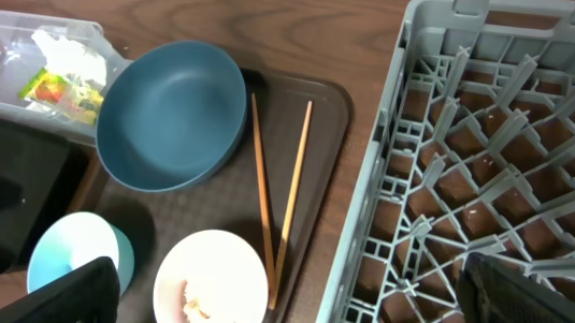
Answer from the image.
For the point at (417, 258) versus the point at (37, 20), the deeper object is the point at (37, 20).
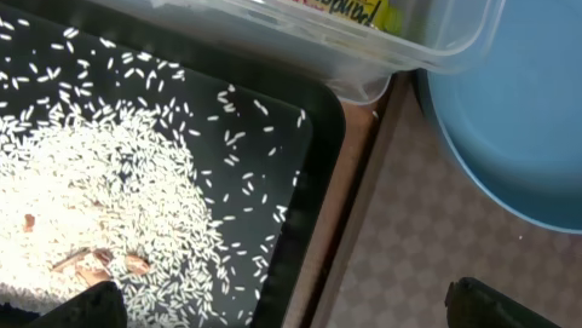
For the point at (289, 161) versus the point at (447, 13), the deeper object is the point at (289, 161).
